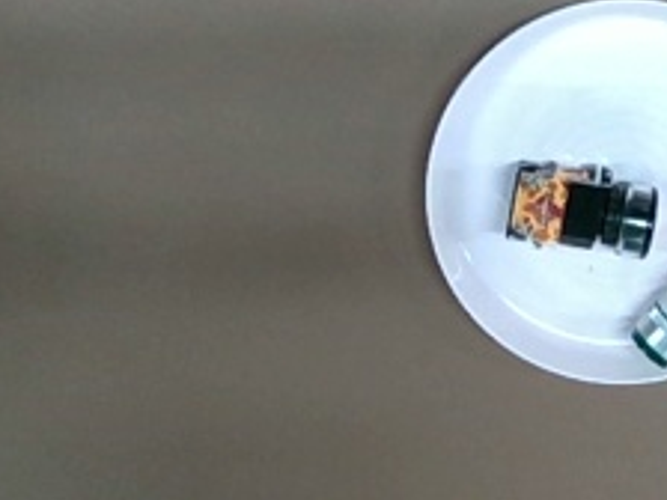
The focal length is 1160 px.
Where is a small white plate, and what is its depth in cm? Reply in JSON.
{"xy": [644, 90], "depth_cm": 54.2}
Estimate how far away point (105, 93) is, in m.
0.555
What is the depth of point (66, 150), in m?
0.561
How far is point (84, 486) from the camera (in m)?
0.590
